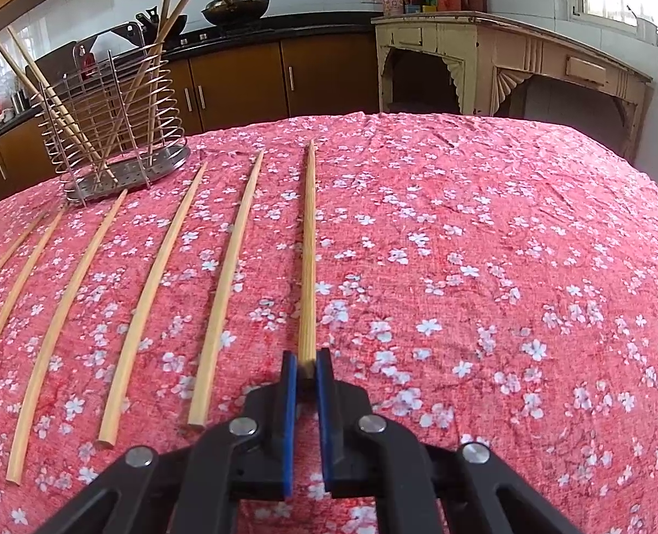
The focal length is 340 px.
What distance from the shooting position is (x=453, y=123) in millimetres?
387

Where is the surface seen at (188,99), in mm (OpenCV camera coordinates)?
(-566, -701, 1174)

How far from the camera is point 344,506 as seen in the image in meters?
0.087

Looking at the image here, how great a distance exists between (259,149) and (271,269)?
0.642ft

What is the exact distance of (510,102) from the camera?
0.828m

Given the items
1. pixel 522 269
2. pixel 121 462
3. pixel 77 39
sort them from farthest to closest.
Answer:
pixel 77 39, pixel 522 269, pixel 121 462

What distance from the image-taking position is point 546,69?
57.8cm

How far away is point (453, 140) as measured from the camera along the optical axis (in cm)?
33.4

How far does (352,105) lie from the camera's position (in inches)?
53.09

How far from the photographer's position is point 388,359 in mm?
130

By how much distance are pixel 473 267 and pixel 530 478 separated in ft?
0.368

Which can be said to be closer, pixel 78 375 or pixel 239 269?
pixel 78 375

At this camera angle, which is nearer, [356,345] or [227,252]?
[356,345]

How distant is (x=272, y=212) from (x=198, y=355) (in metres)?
0.115

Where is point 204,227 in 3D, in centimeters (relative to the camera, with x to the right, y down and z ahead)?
(-8.2, -2.7, 21.0)

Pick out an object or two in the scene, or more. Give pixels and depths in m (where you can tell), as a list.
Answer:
- pale side table (497, 60): 0.565 m
- wire holder (116, 125)
- cloth (497, 278): 0.162 m

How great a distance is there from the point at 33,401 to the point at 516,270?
0.261 meters

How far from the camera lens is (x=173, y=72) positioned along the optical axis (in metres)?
1.083
